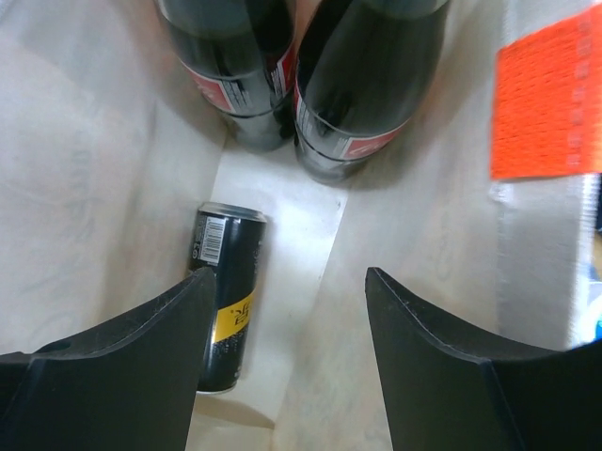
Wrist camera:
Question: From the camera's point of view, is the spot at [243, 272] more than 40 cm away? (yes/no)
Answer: No.

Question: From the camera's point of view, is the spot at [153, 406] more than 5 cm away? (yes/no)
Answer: Yes.

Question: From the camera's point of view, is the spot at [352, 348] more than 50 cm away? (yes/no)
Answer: No.

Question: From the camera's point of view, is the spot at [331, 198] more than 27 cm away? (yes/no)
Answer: Yes.

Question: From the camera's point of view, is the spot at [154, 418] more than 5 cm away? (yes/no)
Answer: Yes.

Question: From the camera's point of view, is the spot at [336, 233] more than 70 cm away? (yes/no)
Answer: No.

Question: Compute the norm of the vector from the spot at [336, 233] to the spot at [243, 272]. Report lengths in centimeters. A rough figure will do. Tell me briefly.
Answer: Best guess: 9 cm.

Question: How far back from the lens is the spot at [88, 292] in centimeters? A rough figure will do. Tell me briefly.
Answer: Estimated at 19 cm.

